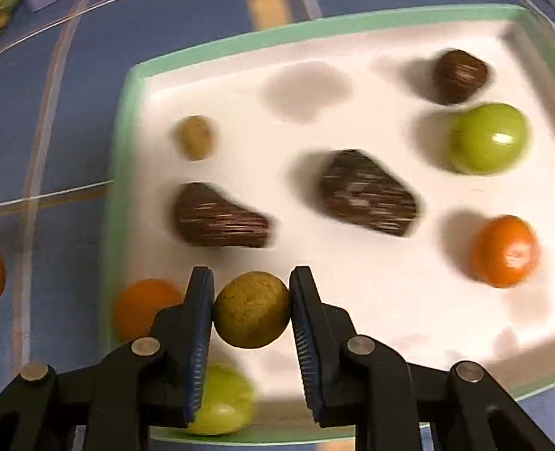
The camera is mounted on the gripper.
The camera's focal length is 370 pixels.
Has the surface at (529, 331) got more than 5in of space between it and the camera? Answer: yep
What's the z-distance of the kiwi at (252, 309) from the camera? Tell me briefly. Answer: I'd say 4in.
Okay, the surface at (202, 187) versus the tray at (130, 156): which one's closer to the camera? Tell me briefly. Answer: I'd say the surface at (202, 187).
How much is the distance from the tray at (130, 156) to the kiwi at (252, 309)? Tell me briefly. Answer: About 6in, straight-line.
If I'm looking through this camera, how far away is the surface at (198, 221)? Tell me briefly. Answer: 7in.
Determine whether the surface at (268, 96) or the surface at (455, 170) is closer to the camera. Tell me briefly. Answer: Pretty sure it's the surface at (455, 170).
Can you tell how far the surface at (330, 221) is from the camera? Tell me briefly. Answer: Depth: 8in.
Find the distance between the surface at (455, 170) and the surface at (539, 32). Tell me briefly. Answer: 5in or so.
